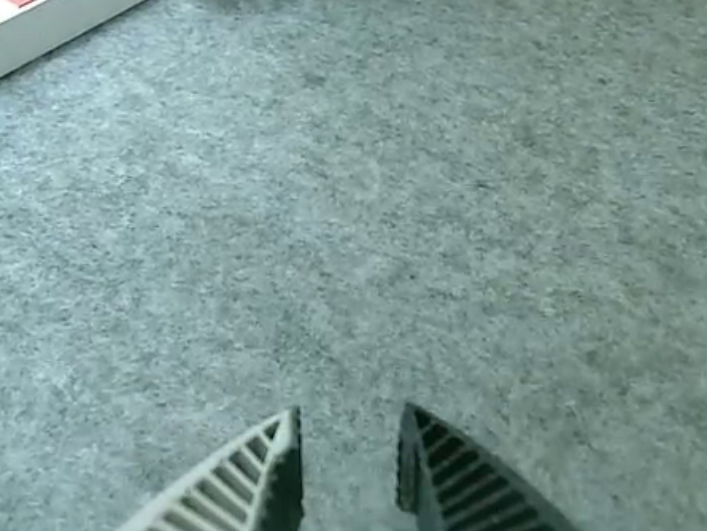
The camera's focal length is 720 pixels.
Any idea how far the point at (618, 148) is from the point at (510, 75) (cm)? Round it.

6 centimeters

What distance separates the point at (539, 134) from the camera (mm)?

304 millimeters

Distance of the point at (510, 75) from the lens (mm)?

330 millimeters

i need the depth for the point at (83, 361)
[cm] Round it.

21 centimeters

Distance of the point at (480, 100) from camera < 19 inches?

Yes

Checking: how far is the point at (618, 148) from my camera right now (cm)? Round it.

31 centimeters

